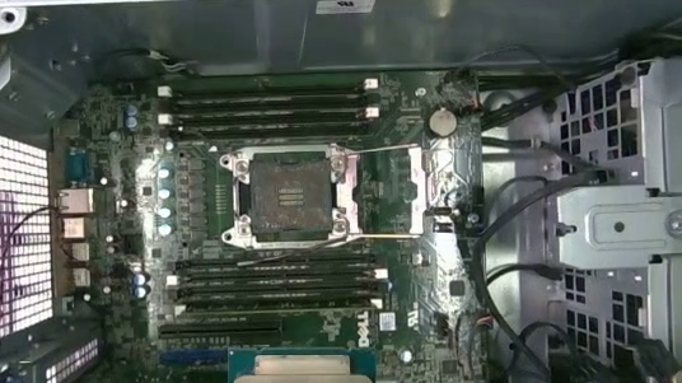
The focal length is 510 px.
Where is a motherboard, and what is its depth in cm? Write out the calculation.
Pixel: (284, 211)
Edge pixels: (55, 271), (464, 262)
Size in pixels = sqrt((464 - 55)^2 + (271 - 262)^2) = 409 px
Real size ≈ 29.5 cm
Depth = focal length * real size / size in pixels = 510 * 29.5 / 409 = 36.8 cm
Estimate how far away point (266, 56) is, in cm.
34.0
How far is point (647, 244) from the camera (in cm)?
29.2
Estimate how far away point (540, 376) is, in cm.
35.8
